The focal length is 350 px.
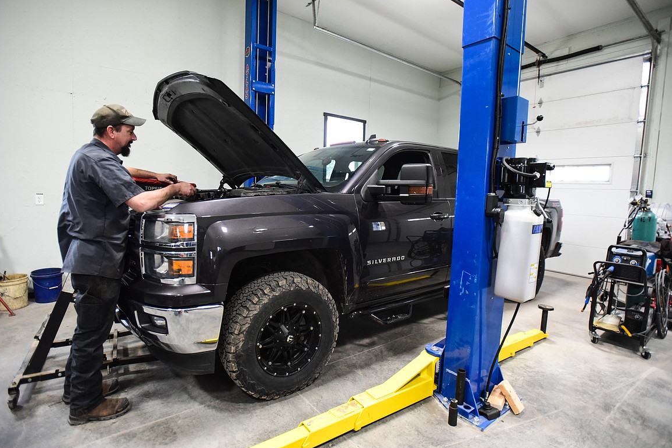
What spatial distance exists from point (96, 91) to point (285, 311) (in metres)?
4.29

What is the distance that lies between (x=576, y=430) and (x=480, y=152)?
169cm

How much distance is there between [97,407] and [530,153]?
794 cm

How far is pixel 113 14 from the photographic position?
4.61 metres

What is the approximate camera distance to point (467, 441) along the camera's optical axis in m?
1.90

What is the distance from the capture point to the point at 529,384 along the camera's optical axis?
8.30ft

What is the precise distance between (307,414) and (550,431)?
1.40 metres

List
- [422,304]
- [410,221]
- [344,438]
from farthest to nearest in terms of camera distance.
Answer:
[422,304] → [410,221] → [344,438]

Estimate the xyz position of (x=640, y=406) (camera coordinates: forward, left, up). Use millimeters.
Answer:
(2293, -1972, -1185)

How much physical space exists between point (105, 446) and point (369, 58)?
801 cm

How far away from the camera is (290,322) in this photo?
2184mm

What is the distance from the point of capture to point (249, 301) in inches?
80.0

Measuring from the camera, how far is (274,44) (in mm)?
5433

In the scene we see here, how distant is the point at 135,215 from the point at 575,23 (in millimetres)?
7843

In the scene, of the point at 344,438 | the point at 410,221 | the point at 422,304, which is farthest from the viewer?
the point at 422,304

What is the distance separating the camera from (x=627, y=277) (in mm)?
3165

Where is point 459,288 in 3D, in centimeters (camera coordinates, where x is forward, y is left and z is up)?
(207, -72, -38)

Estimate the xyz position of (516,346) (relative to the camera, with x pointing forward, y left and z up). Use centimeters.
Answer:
(295, -151, -102)

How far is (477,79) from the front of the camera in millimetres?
1920

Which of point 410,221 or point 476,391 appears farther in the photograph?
point 410,221

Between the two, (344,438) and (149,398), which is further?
(149,398)

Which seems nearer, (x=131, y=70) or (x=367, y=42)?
(x=131, y=70)

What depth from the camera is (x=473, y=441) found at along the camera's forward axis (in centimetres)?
190
